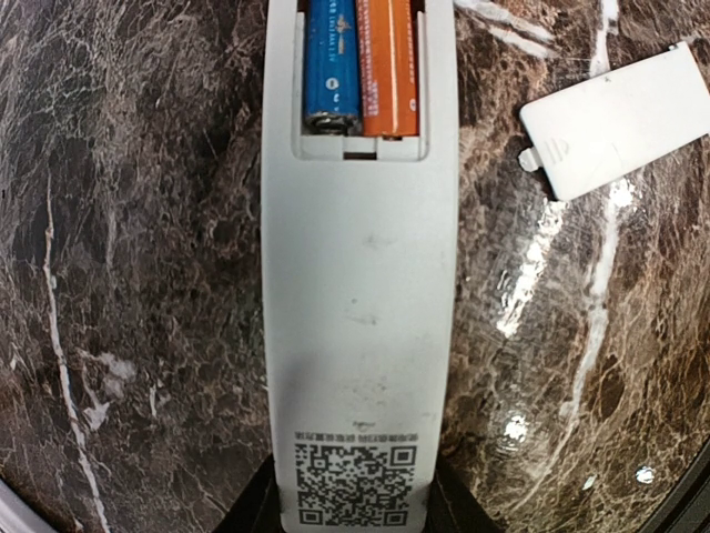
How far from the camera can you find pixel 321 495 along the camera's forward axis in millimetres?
73

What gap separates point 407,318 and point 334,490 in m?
0.042

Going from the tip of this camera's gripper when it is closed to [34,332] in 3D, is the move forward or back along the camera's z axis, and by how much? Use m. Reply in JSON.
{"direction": "forward", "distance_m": 0.020}

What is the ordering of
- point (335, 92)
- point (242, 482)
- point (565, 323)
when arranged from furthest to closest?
point (242, 482), point (565, 323), point (335, 92)

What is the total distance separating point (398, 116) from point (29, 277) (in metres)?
0.139

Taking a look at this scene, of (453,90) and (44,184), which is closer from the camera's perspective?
(453,90)

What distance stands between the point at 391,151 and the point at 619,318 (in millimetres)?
72

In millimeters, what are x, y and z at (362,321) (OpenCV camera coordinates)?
(3, 10, 68)

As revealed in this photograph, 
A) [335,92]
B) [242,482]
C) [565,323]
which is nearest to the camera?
[335,92]

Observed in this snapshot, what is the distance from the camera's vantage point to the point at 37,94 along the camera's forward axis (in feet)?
0.318

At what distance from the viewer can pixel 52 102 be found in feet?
0.315

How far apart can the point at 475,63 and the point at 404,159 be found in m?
0.036

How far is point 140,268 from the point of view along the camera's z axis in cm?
9.9

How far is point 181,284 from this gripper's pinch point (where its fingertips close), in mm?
68

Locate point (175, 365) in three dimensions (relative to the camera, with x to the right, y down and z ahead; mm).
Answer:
(-50, 29, 102)

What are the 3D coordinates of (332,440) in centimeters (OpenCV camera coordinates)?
(-0.3, 3.5, 7.2)

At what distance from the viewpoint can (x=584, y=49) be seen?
0.071 m

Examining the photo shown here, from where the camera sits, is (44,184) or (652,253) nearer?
(652,253)

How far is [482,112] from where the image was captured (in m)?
0.078

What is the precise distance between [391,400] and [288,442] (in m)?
0.023

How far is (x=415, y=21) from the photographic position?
0.062 meters

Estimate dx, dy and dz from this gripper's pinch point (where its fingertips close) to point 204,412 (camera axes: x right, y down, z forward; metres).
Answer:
(-0.044, -0.011, 0.011)

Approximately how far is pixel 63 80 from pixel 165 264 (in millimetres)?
78

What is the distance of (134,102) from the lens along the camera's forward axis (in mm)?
91

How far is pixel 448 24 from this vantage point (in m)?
0.061

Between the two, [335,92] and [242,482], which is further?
[242,482]

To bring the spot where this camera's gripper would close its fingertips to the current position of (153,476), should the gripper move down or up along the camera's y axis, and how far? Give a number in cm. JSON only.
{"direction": "down", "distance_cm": 2.2}
